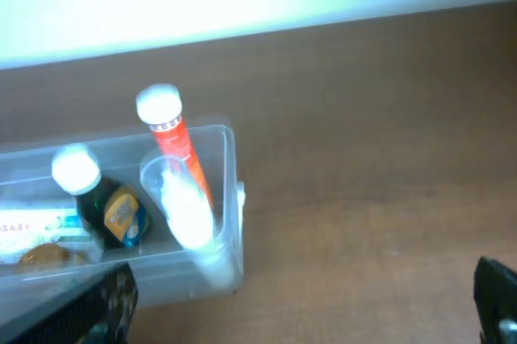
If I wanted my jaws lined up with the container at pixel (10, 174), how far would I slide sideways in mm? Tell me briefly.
Probably 285 mm left.
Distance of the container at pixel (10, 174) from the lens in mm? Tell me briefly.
Roughly 327 mm.
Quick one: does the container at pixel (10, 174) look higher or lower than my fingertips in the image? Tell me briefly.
In the image, the container at pixel (10, 174) appears higher than the fingertips.
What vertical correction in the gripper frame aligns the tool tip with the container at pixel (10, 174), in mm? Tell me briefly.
The gripper should go 76 mm down.
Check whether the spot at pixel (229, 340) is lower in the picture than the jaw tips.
Yes.
